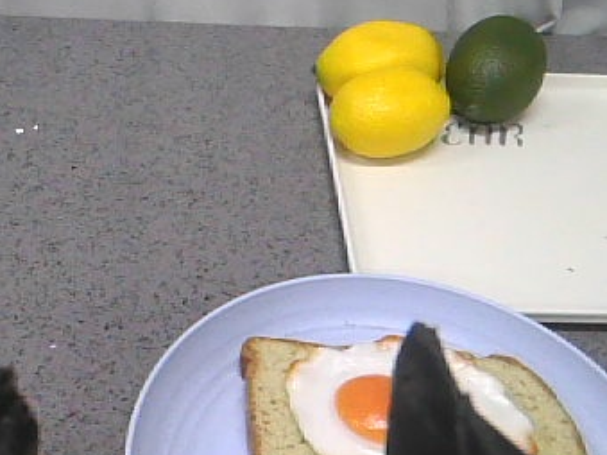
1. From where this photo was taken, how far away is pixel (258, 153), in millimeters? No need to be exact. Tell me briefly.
In camera coordinates, pixel (258, 153) has a depth of 590mm.
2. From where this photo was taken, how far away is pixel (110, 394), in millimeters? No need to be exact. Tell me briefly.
In camera coordinates, pixel (110, 394) has a depth of 412mm.
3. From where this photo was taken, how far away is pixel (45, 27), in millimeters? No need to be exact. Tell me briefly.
In camera coordinates, pixel (45, 27) has a depth of 712mm.
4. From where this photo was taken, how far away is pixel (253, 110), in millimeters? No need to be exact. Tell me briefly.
In camera coordinates, pixel (253, 110) has a depth of 635mm.
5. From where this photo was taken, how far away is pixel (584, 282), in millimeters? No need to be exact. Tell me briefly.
In camera coordinates, pixel (584, 282) has a depth of 509mm.
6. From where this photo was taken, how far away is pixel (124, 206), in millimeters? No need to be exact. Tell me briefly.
In camera coordinates, pixel (124, 206) has a depth of 530mm.
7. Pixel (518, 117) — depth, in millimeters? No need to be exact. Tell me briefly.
In camera coordinates, pixel (518, 117) has a depth of 653mm.
